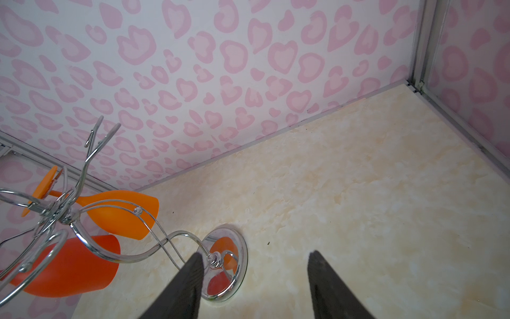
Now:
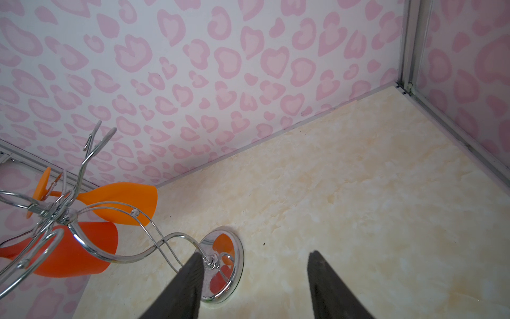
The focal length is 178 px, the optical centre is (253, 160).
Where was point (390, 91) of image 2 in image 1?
[401, 89]
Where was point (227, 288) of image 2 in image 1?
[231, 287]
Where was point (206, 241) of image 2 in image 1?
[210, 238]
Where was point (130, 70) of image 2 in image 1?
[133, 62]
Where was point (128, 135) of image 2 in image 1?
[131, 130]
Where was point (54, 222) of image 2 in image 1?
[56, 221]
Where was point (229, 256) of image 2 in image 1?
[232, 254]
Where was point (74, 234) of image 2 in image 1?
[77, 234]
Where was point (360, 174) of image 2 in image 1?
[369, 174]
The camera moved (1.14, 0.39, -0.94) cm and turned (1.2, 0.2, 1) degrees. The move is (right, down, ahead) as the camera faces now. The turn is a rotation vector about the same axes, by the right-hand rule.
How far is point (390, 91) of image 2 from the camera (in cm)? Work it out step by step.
In image 1: (401, 89)
Lens distortion: small
Corrected for the turn = (401, 89) rotated by (-1.2, -0.2, -1) degrees = (398, 91)
Parallax in x = 398 - 390 = 8 px, too small to triangulate
Depth by eye ≈ 46.5 cm
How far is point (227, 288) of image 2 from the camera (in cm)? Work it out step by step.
In image 1: (231, 287)
Lens distortion: small, but non-square pixels can throw off triangulation
Depth by eye ≈ 37.7 cm
